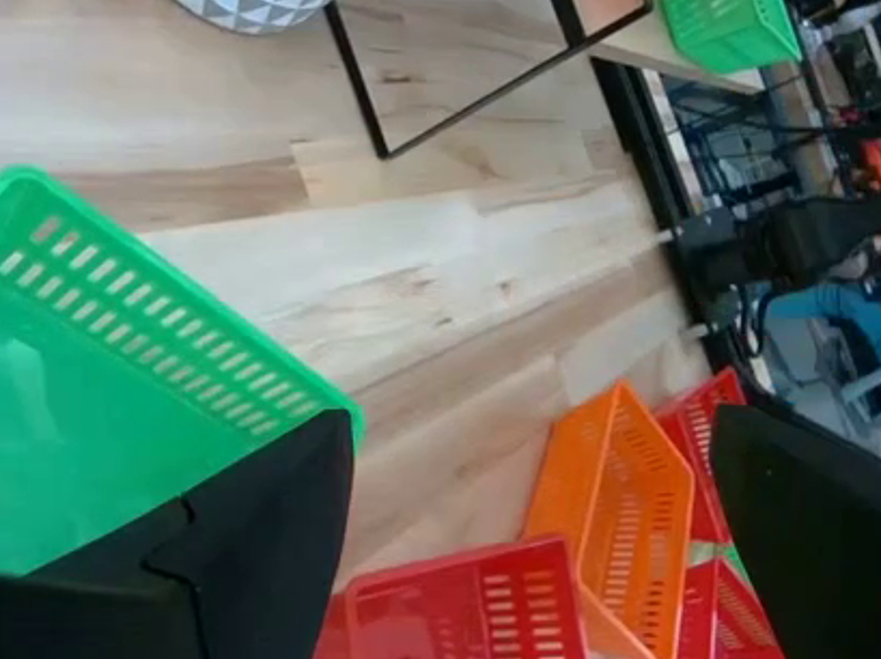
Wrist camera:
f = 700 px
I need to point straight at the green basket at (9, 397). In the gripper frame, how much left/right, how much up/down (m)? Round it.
left by 0.17, down by 0.05
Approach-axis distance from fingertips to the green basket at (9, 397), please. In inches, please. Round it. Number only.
5
